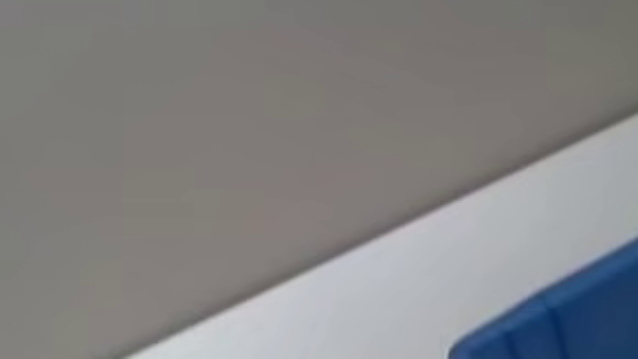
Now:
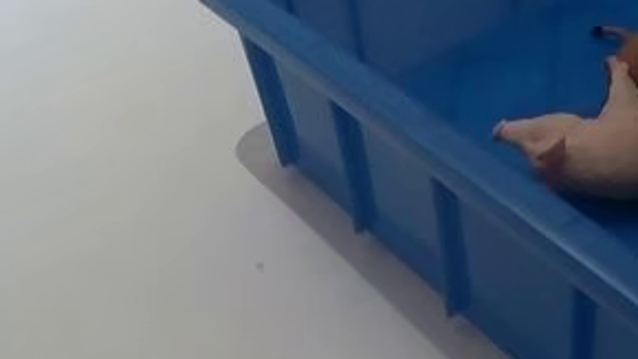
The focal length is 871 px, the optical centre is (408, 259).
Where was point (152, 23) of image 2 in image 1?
[417, 343]
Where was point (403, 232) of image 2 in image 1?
out of view
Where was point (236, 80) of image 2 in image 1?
out of view
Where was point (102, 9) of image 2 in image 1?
[380, 330]
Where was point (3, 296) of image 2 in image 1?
out of view
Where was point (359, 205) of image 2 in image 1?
out of view
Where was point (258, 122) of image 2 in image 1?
out of view
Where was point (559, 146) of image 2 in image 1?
out of view
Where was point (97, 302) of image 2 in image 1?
out of view
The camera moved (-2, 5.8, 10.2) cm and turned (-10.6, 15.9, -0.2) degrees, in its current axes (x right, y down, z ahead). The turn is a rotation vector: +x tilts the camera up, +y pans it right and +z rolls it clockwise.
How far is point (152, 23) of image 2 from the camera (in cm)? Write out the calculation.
Same point in image 1: (417, 343)
Lens distortion: small
Without the rotation = (417, 343) rotated by (10.6, -15.9, 0.2) degrees = (169, 180)
Parallax in y = 180 − 23 = 157 px
Pixels from centre = 180 − 259 = -79 px
Depth = (focal length × move down − pixels from centre × move ahead) / parallax = (871 × 5.8 − (-79) × 10.2) / 157 = (5051.8 − (-805.8)) / 157 = 5857.6 / 157 = 37.3 cm
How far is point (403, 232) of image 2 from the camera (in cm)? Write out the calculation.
Same point in image 1: out of view, so can't triangulate
Depth ≈ 24.9 cm
